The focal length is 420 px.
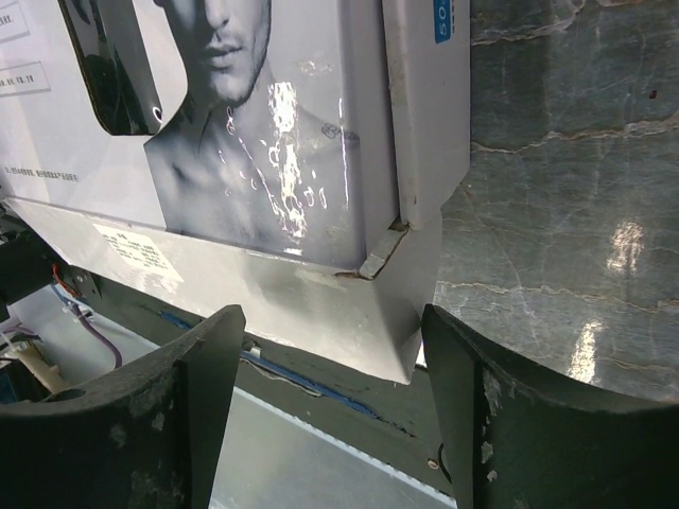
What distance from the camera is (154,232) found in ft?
0.554

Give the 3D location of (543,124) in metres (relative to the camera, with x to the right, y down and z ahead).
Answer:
(0.075, -0.048, 0.150)

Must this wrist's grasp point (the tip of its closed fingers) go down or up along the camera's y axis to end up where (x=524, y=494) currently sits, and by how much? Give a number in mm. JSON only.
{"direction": "down", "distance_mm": 21}

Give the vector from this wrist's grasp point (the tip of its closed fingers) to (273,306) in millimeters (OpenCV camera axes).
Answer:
(-21, -2, 2)

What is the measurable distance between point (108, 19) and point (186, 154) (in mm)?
50

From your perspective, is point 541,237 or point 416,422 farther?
point 416,422

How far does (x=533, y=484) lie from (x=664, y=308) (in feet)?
0.437

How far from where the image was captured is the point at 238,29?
0.343 feet

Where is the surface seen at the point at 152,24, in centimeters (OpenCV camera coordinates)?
(-5.6, -6.9, 12.3)

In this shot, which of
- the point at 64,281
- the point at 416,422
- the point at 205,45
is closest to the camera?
the point at 205,45

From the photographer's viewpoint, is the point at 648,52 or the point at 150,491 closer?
the point at 150,491

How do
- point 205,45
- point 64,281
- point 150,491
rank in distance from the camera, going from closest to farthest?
point 150,491 < point 205,45 < point 64,281

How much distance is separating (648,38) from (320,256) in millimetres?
118

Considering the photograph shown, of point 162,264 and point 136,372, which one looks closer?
point 136,372

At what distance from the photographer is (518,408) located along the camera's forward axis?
0.233 ft

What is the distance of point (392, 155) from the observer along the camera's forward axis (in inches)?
4.51

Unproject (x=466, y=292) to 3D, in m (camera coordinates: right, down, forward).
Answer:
(0.064, 0.018, 0.205)

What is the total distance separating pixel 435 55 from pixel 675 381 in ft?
0.544

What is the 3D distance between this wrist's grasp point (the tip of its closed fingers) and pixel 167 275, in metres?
0.086

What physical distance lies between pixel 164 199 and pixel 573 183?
153 mm

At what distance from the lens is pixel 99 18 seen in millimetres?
137

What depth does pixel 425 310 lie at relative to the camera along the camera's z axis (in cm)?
14.2

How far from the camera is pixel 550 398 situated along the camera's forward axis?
0.222ft

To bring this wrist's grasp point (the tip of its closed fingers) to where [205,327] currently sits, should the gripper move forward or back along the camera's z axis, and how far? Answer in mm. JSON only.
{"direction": "back", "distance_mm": 31}

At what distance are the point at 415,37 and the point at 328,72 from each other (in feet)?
0.091

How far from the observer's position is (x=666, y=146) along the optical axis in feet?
0.439

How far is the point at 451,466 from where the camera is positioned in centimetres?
11.3
